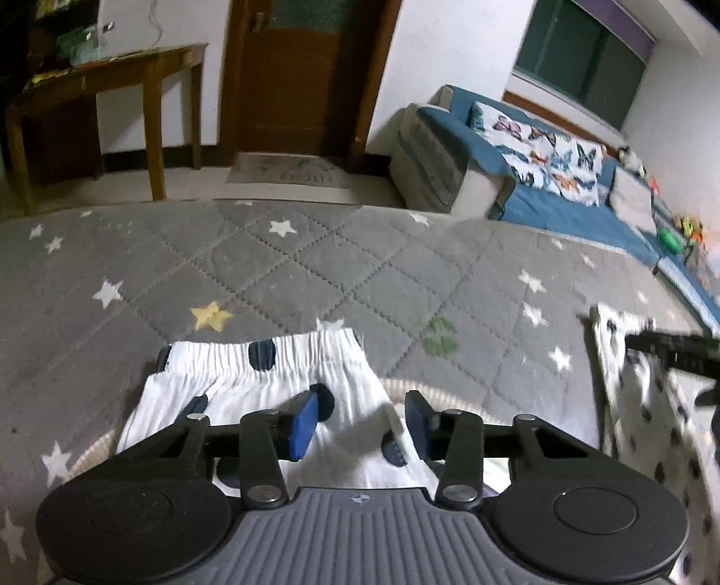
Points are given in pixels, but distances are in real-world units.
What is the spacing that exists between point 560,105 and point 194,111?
2.698m

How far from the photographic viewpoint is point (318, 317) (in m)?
0.203

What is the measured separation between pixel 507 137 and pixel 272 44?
4.716 feet

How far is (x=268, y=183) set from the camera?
162.3 cm

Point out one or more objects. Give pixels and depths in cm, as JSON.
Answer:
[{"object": "elastic waistband", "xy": [270, 356], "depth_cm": 16.3}]

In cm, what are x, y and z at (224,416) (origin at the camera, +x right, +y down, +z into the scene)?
(-6.5, 4.6, 14.2)

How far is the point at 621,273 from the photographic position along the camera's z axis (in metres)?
0.379

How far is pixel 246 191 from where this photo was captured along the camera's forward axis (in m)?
1.535

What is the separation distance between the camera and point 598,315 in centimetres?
26.1

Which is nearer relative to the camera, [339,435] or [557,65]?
[339,435]

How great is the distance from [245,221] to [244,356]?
5.53 inches

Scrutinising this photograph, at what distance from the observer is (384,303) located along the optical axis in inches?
8.80

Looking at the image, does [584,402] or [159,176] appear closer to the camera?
[584,402]

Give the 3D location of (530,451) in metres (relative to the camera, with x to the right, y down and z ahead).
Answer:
(0.043, 0.034, 0.073)

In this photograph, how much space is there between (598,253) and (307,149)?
193.6 centimetres

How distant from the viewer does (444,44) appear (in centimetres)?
134.4

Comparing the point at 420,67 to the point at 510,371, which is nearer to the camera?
the point at 510,371

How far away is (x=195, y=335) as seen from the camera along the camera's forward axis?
0.174 metres
